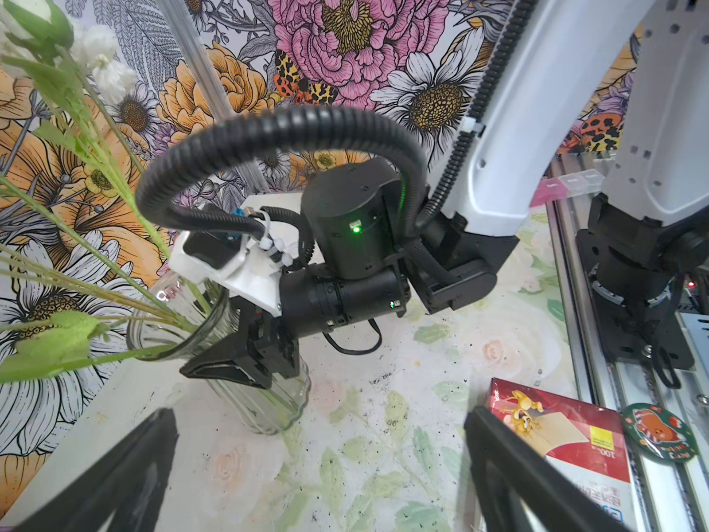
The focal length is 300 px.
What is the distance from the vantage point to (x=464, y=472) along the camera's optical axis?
33.4cm

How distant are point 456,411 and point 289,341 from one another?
231 millimetres

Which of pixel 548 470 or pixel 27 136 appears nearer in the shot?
pixel 548 470

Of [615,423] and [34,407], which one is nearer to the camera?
[615,423]

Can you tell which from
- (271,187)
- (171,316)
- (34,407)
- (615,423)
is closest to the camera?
(171,316)

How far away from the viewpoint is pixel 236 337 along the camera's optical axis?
0.228 meters

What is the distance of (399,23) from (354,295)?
534 millimetres

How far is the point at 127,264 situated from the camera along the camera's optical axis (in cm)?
55.1

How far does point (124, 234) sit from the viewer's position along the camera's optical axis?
543mm

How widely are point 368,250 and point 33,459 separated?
64.7 cm

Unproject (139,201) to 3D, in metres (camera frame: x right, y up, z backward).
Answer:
(-0.069, 0.019, -0.088)

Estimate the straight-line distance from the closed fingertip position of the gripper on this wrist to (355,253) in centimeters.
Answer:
12.8

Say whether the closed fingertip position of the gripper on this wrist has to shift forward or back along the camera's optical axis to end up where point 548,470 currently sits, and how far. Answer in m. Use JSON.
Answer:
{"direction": "back", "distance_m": 0.019}

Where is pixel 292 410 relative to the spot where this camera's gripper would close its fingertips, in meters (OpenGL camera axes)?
(-0.070, -0.125, -0.288)

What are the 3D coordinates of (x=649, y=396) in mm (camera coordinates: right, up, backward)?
(302, -126, -352)

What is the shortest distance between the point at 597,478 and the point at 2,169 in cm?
78.3

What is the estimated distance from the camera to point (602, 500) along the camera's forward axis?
0.273 m

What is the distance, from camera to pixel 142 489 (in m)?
0.074

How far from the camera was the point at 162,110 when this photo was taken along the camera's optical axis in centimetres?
60.0

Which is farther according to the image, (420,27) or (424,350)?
(420,27)

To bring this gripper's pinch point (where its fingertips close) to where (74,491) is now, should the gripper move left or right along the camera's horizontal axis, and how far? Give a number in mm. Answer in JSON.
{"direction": "left", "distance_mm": 46}

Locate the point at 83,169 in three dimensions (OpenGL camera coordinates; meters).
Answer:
(-0.479, 0.159, -0.469)

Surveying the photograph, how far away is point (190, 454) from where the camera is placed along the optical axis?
0.398 metres

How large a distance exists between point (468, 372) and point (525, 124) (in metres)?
0.289

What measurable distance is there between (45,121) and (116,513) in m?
0.627

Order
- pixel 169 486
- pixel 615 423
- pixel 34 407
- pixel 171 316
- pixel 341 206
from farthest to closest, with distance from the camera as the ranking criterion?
pixel 34 407, pixel 169 486, pixel 615 423, pixel 171 316, pixel 341 206

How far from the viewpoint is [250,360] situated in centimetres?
22.6
